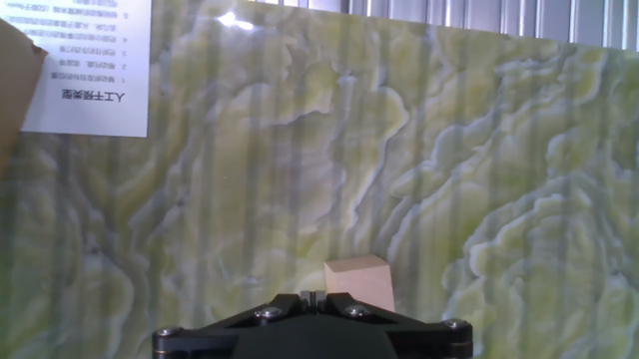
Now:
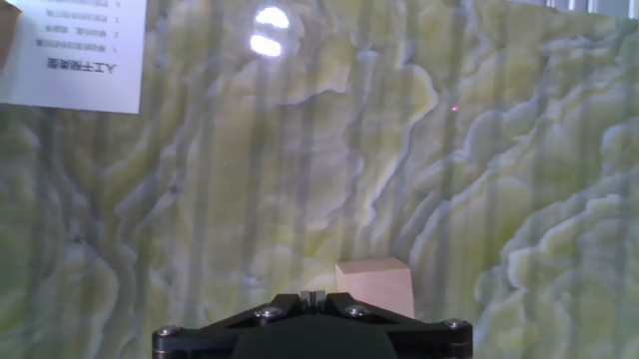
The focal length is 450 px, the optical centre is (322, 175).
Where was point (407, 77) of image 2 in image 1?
[382, 98]
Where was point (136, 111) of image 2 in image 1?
[144, 134]
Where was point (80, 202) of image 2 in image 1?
[96, 218]
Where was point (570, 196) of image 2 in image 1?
[521, 197]
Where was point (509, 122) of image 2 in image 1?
[469, 135]
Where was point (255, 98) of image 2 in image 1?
[250, 119]
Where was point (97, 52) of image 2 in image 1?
[107, 83]
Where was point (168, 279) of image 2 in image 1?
[178, 283]
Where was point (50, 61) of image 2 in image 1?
[64, 92]
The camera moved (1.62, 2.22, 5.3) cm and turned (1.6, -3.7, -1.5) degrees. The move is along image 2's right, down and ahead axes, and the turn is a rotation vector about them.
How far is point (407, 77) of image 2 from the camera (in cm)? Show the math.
Same point in image 1: (382, 98)
Lens distortion: small
Without the rotation = (382, 98) rotated by (-1.6, 3.7, 1.5) degrees = (413, 112)
Shift in y = 112 - 77 = 35 px
Pixels from centre = 112 - 175 = -63 px
Depth = (focal length × move down - pixels from centre × move ahead) / shift = (450 × 2.22 - (-63) × 5.3) / 35 = (999 - (-333.9)) / 35 = 1332.9 / 35 = 38.1 cm
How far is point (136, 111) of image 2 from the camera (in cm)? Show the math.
Same point in image 1: (144, 134)
Lens distortion: small
Without the rotation = (144, 134) rotated by (-1.6, 3.7, 1.5) degrees = (178, 143)
Shift in x = 178 - 136 = 42 px
Pixels from centre = 178 - 322 = -144 px
Depth = (focal length × move right - pixels from centre × move ahead) / shift = (450 × 1.62 - (-144) × 5.3) / 42 = (729 - (-763.2)) / 42 = 1492.2 / 42 = 35.5 cm
